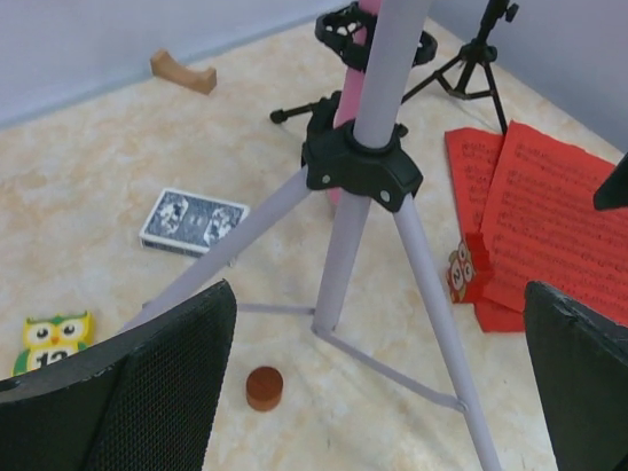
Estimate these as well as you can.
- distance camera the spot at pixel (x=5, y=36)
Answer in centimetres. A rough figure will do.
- ~55 centimetres.
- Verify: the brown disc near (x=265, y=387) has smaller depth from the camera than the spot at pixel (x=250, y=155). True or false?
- True.
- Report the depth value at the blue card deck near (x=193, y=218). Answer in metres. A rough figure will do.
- ~0.50 metres.
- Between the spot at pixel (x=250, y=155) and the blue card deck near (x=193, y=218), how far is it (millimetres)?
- ~121 millimetres.
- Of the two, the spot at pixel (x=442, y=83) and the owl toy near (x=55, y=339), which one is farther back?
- The spot at pixel (x=442, y=83).
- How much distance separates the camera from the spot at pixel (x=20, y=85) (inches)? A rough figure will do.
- ~23 inches.
